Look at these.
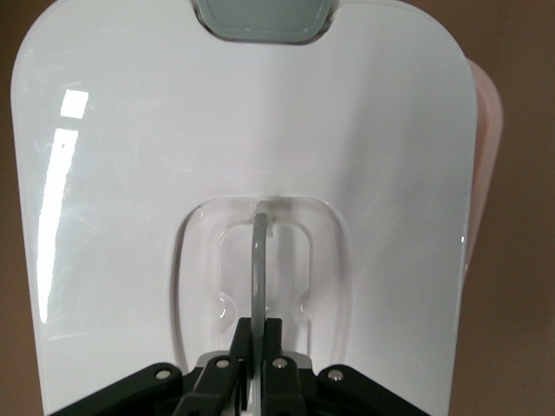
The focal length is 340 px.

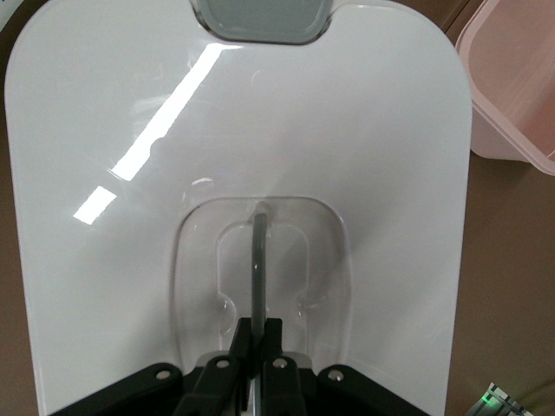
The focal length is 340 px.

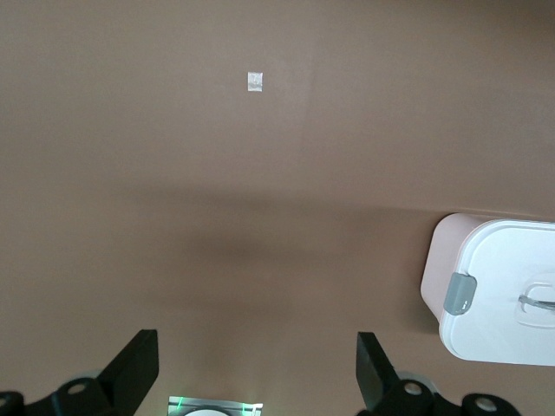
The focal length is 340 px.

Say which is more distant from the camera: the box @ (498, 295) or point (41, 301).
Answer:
Point (41, 301).
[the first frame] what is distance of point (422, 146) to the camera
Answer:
17.7 centimeters from the camera.
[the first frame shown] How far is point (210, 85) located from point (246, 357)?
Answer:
12.5 centimeters
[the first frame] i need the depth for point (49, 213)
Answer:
Maybe 16.4 centimeters.
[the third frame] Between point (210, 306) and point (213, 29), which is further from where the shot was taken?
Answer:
Point (210, 306) sits farther back.
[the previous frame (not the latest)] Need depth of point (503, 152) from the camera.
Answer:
The depth is 46.0 centimeters.
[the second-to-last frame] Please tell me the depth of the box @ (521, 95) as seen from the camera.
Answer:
About 53.2 centimeters from the camera.
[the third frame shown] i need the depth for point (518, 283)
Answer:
I'd say 50.3 centimeters.
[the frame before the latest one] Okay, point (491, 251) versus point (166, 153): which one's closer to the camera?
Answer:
Point (166, 153), by the look of it.
